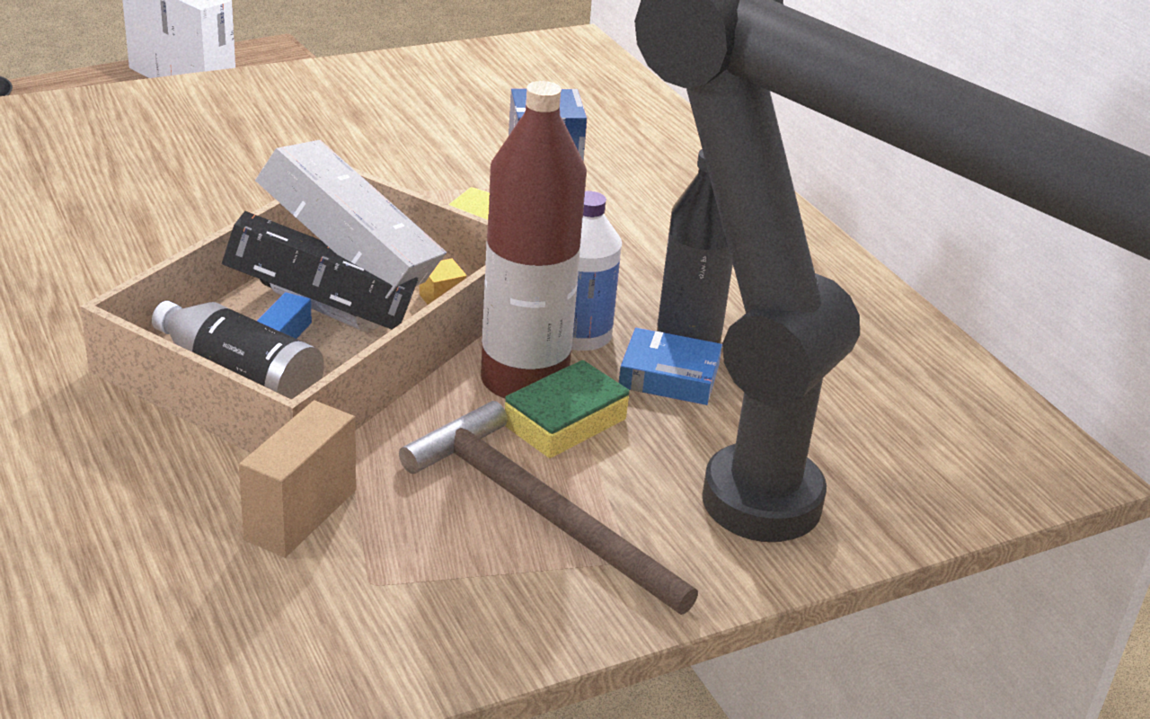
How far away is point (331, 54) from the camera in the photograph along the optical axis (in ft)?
14.01

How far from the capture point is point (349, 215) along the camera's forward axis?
1.46m

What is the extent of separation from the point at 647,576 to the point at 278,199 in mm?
533

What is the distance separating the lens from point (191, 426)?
141.1cm

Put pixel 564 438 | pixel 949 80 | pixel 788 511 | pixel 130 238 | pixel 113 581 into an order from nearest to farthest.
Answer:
pixel 949 80 → pixel 113 581 → pixel 788 511 → pixel 564 438 → pixel 130 238

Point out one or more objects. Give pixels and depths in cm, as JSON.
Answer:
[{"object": "box", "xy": [670, 366], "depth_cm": 150.2}]

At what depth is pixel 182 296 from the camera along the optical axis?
60.39 inches

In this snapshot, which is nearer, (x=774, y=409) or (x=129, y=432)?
(x=774, y=409)

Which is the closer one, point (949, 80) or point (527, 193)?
point (949, 80)

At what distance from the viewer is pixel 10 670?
1.15 meters

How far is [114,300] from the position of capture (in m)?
1.45

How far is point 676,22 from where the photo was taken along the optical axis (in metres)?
1.15

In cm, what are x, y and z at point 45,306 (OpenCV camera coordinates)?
(-54.2, -5.5, 155.7)

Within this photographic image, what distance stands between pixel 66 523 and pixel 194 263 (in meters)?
0.34

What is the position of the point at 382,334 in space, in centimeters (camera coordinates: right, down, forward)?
(-19.7, -2.5, 155.3)

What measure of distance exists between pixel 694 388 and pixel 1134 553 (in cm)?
45.6

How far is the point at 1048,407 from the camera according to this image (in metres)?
1.54

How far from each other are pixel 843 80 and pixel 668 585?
43.0cm
